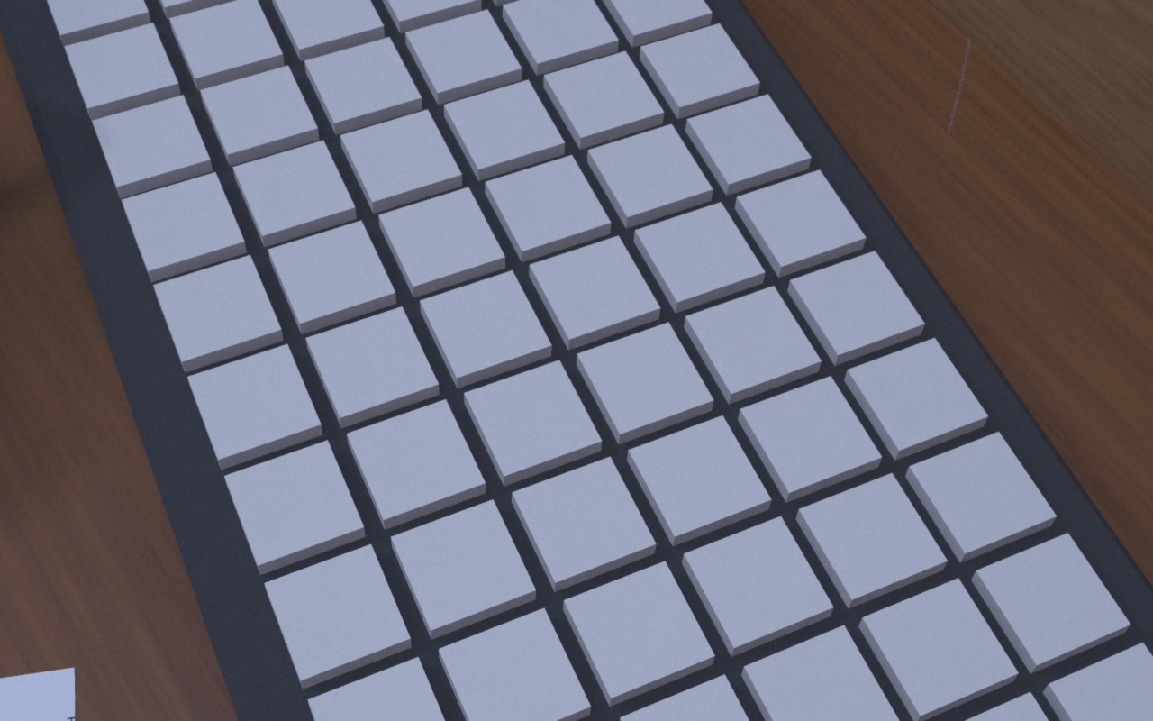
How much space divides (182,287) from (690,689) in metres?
0.10

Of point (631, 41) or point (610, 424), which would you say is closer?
point (610, 424)

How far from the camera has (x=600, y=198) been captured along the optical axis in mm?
275

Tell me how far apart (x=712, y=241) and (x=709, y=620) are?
6.7 cm

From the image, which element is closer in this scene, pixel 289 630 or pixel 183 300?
pixel 289 630

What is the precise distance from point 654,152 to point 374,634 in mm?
99

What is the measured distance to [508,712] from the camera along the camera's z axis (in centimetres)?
22.0

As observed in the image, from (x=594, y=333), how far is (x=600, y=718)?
0.208 feet

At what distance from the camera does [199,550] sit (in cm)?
23.5

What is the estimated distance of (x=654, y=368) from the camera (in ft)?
0.83

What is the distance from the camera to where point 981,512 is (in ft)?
0.79

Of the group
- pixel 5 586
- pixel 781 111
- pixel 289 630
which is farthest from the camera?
pixel 781 111

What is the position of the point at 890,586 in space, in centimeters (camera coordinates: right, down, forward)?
(4.5, 3.3, 23.4)

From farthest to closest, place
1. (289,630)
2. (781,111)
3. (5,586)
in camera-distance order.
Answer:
(781,111) > (5,586) > (289,630)

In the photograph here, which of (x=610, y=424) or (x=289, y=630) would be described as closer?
(x=289, y=630)

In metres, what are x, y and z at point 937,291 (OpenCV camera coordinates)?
(0.060, -0.011, 0.267)

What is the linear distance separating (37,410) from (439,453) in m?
0.07

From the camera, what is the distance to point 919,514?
0.24 m

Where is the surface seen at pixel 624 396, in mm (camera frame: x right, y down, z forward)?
(7, 5, 249)

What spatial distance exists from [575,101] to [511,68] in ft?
0.04

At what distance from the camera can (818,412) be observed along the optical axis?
0.25 metres

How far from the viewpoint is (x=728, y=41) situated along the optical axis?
293mm

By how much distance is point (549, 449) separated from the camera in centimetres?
24.3
